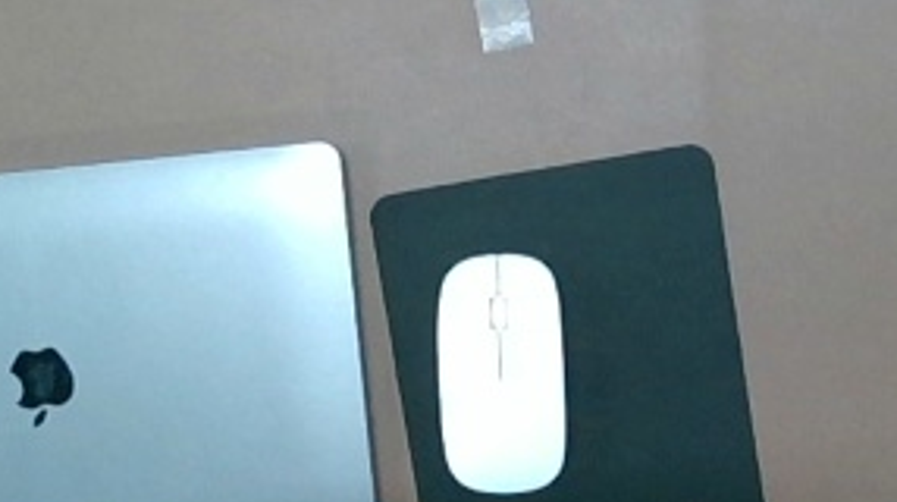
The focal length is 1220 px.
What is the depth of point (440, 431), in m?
0.58
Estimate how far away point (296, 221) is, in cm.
56.9
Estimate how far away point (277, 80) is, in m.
0.57
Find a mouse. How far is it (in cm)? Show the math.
Position in the image: (506, 374)
Edges: (501, 255), (501, 494)
Apparent size = 494 - 255 = 239 px
Physical size: about 11.2 cm
Depth = focal length * physical size / apparent size = 1220 * 11.2 / 239 = 57.2 cm
